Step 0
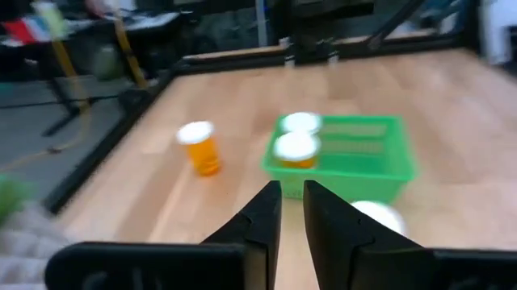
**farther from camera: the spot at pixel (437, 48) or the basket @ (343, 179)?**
spot at pixel (437, 48)

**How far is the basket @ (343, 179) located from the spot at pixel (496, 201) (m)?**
0.170

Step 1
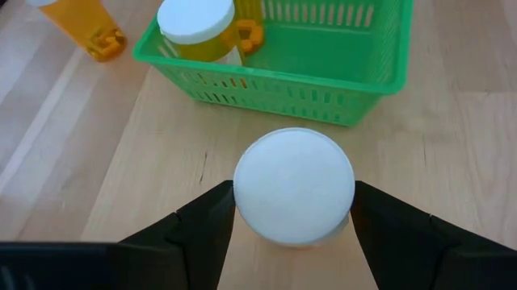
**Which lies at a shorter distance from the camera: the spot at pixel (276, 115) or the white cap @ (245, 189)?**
white cap @ (245, 189)

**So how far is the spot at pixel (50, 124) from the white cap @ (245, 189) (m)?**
0.214

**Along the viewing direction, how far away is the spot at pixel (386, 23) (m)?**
0.170

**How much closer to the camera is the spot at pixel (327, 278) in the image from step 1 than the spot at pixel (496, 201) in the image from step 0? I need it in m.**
0.137

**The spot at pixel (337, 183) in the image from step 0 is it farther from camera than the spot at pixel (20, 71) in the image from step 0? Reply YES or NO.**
NO

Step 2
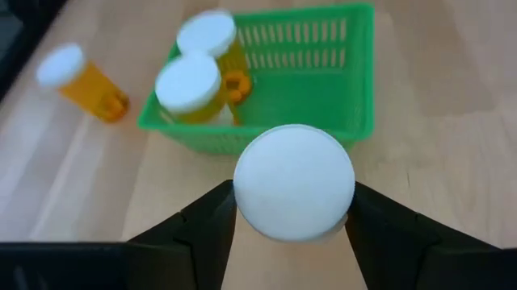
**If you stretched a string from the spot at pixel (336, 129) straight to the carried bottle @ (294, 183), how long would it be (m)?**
0.119

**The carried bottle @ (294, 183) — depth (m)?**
0.097

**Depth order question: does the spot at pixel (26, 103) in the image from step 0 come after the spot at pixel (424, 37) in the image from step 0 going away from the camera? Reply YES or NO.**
YES

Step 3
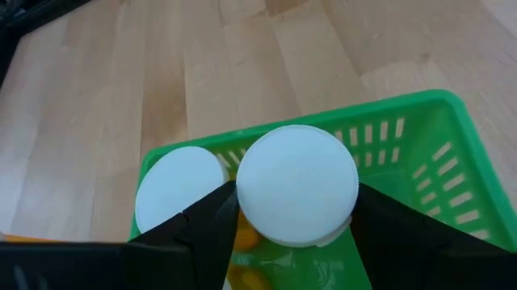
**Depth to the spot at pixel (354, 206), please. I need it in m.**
0.092

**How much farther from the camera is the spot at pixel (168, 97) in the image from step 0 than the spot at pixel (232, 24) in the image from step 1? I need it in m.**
0.451

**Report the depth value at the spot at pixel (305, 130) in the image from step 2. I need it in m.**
0.104

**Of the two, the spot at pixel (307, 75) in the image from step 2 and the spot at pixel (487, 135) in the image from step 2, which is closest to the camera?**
spot at pixel (487, 135) in the image from step 2

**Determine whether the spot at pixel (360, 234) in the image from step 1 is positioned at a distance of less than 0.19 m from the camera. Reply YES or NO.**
YES

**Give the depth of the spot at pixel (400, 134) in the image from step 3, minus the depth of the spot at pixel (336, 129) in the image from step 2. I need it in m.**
-0.074

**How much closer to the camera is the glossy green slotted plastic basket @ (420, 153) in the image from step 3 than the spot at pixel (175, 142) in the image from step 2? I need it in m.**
0.107

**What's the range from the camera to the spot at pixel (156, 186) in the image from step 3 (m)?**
0.117

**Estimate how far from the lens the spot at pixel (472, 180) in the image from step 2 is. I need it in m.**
0.164

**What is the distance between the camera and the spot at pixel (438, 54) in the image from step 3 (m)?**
0.176

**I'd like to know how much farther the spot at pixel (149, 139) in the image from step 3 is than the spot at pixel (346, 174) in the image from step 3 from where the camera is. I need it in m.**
0.134

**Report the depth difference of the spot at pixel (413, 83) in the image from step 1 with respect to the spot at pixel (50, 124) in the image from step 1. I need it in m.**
-0.037

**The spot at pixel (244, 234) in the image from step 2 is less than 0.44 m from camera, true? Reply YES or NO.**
YES

